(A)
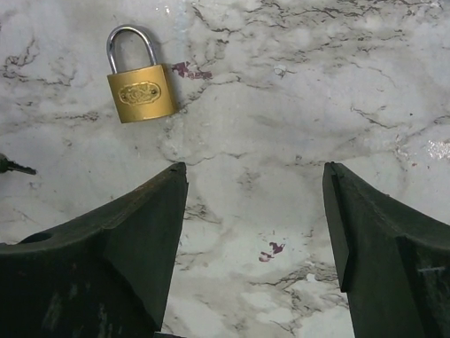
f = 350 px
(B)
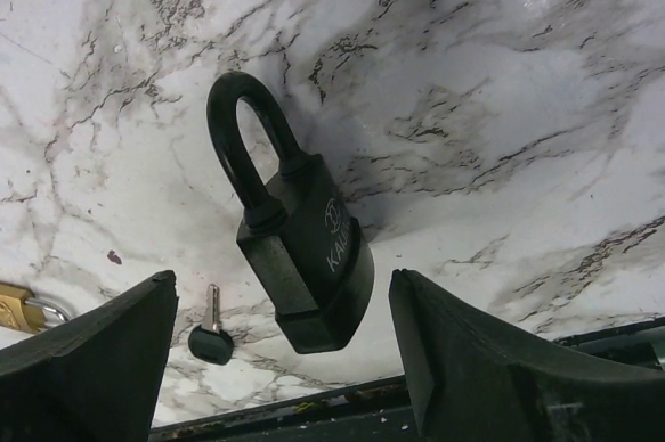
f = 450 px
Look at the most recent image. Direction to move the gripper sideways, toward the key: left.
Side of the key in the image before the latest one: left.
